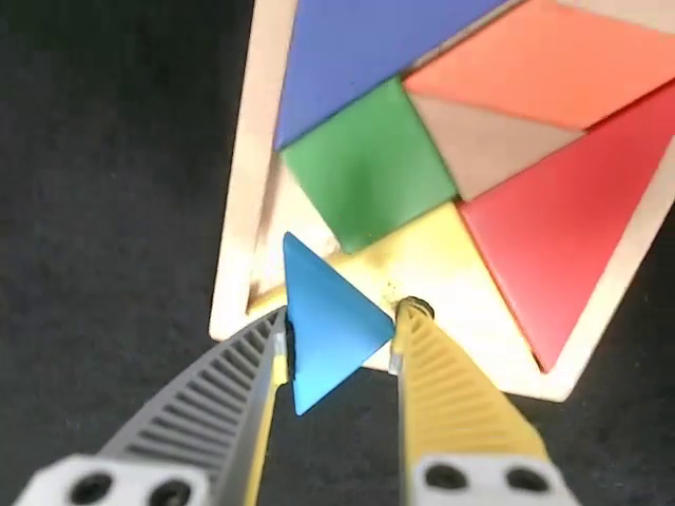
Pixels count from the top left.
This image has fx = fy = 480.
Camera distance of the yellow triangle located at (443, 285)? I need it in meters. 0.143
Camera distance of the light blue triangle located at (326, 322)? I need it in meters. 0.115
Camera distance of the spot at (208, 85)? I need it in meters. 0.120
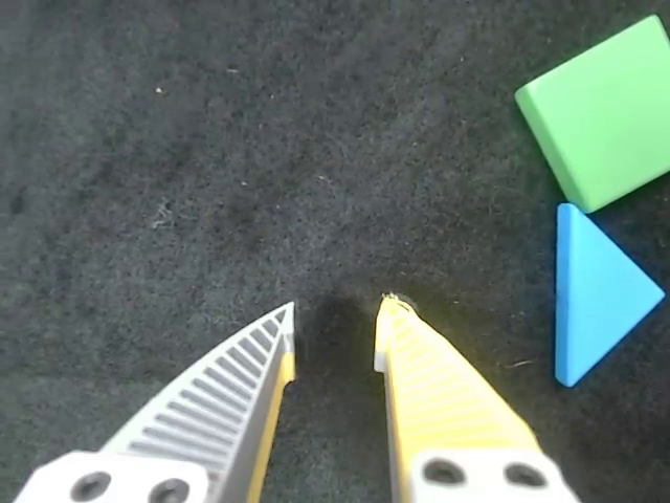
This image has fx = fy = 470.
Camera distance of the spot at (564, 48)? I need it in meters. 0.120
Camera distance of the green square located at (602, 109)? I need it in meters. 0.113
Camera distance of the spot at (182, 237)? I need it in meters. 0.130
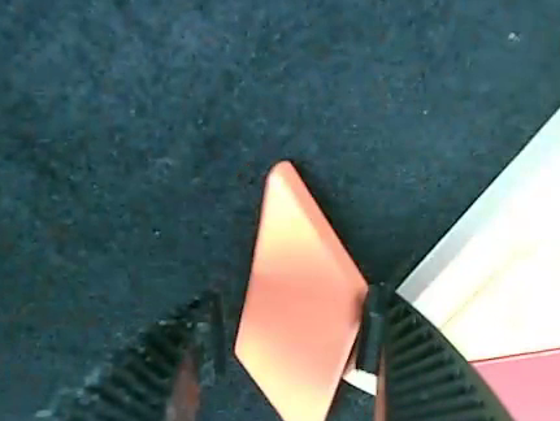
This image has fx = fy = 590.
Camera distance of the spot at (208, 12)? I need it in meters. 0.106
Camera distance of the spot at (1, 383)? I need it in meters. 0.150
Camera distance of the spot at (299, 126)? I need it in meters. 0.117
